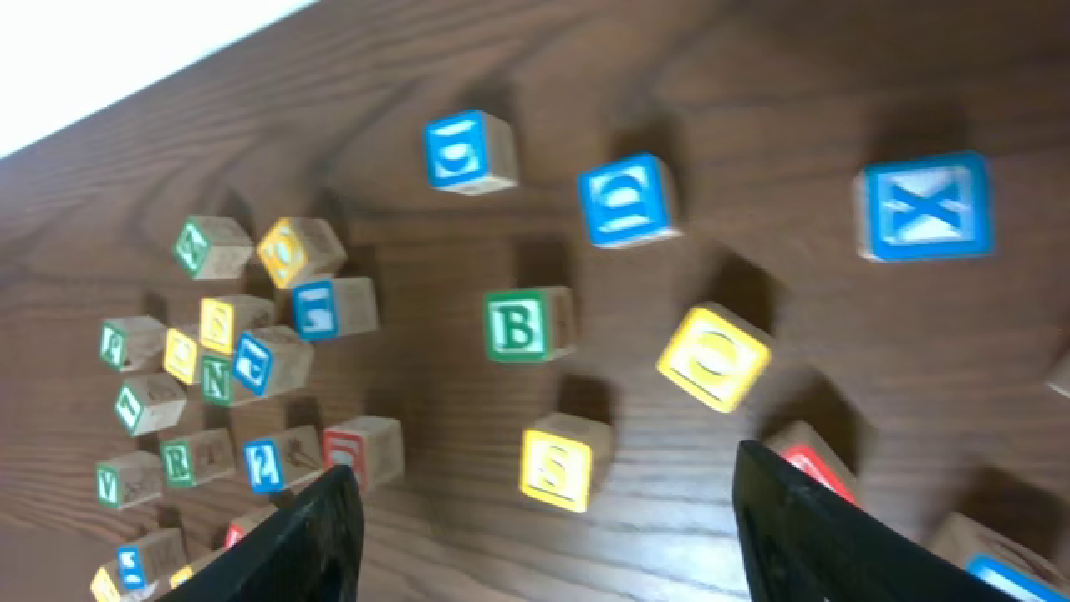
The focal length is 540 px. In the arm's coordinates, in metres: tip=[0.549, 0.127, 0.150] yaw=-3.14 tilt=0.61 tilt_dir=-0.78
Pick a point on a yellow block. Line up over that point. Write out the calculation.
Yellow block: at (555, 467)
Where the gripper would land: (676, 389)
Error right in the image ≈ -0.050 m
Error up in the image ≈ -0.038 m
Image right, in the arm's axes = (cos(yaw), sin(yaw)) = (cos(-3.14), sin(-3.14)) = (-1.000, -0.002)
Image up, in the arm's axes = (-sin(yaw), cos(yaw)) = (0.002, -1.000)
Move = error right · image right + error up · image up = -0.050 · (-1.000, -0.002) + (-0.038) · (0.002, -1.000) = (0.050, 0.038) m
Goal = tip + move = (0.549, 0.127) + (0.050, 0.038) = (0.599, 0.165) m
Length of the move = √(0.050² + 0.038²) = 0.063 m
Lined up before moving (within 0.02 m)? 0.063 ≥ 0.02, so no
